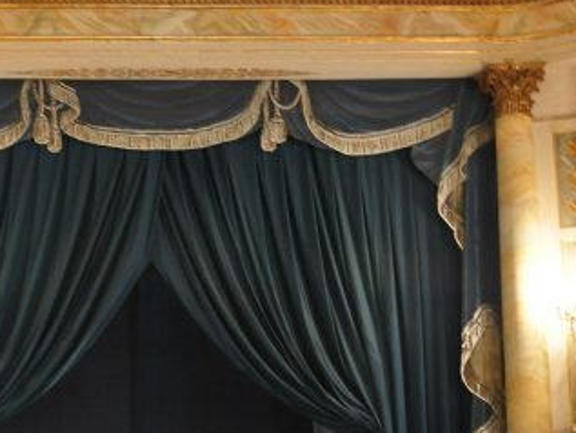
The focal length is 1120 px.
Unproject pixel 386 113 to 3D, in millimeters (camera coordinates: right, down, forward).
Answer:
(726, -775, 8724)

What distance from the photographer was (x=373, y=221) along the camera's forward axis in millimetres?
8761

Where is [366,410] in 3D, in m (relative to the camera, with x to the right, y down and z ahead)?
(0.58, 1.46, 8.61)

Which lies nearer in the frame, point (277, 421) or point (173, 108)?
point (173, 108)

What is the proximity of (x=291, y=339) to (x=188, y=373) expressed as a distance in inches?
143

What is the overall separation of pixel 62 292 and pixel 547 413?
3606mm

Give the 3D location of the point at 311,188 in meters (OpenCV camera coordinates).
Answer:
(0.17, -0.21, 8.76)

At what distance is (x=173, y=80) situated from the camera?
848 cm

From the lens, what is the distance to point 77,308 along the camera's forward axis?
8.37 meters

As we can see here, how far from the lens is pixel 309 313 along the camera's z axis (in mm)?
8614

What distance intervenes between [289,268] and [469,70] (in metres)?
1.99

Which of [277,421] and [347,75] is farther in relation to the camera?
[277,421]

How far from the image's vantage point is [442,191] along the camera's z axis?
8.68 metres

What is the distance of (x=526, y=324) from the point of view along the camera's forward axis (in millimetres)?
8269

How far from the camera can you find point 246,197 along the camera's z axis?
28.5 ft

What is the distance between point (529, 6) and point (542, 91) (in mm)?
631

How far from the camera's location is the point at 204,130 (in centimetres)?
847

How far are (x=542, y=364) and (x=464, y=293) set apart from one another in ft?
2.53

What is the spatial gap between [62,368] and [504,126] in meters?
3.71

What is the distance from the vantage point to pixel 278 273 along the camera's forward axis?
8728mm
